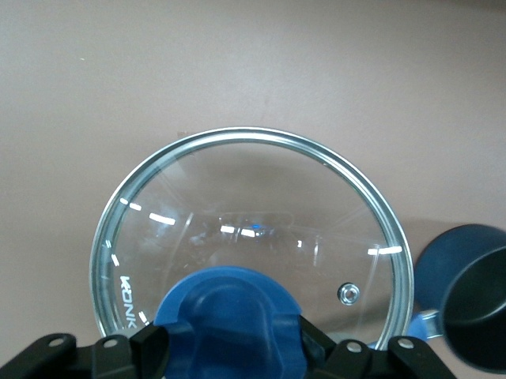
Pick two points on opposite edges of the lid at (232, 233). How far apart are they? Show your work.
Actual size ≈ 16.6 cm
Edges: (98, 227), (405, 242)
Size in pixels = √((405 - 98)² + (242 - 227)²) = 307 px
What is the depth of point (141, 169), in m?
0.166
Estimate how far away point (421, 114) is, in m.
0.383
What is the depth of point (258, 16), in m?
0.358
